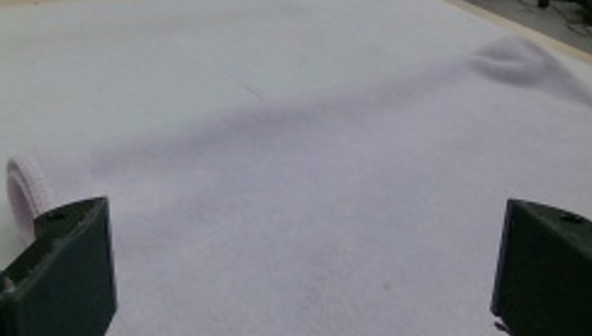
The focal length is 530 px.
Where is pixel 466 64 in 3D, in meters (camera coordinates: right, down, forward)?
(0.131, -0.080, 0.429)

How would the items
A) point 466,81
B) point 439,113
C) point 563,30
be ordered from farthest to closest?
1. point 563,30
2. point 466,81
3. point 439,113

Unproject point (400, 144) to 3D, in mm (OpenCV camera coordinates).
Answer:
(59, -13, 308)

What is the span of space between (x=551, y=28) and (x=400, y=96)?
3.06 meters

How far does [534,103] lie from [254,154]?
0.23m

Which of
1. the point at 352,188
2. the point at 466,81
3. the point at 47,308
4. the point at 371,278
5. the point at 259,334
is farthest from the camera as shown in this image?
the point at 466,81

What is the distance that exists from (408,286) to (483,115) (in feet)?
0.61

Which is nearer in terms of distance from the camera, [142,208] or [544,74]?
[142,208]

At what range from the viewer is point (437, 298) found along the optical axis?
8.32 inches

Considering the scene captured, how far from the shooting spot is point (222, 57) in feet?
1.18

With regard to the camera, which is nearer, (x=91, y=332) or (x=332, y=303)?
(x=91, y=332)

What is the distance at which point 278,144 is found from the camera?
283mm

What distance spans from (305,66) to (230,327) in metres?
0.23

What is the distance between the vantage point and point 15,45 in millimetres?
319

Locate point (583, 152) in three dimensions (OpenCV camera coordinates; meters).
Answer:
(0.178, -0.009, 0.345)

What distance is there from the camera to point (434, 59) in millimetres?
430

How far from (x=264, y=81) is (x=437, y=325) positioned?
0.20 meters

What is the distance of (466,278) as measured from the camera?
0.734 ft

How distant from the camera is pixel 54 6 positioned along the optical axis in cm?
37.9

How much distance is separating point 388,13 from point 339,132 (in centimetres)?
24.5

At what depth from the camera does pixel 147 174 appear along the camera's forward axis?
0.24 m

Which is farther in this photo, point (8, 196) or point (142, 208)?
point (142, 208)

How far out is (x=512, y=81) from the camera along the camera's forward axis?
42.2 cm
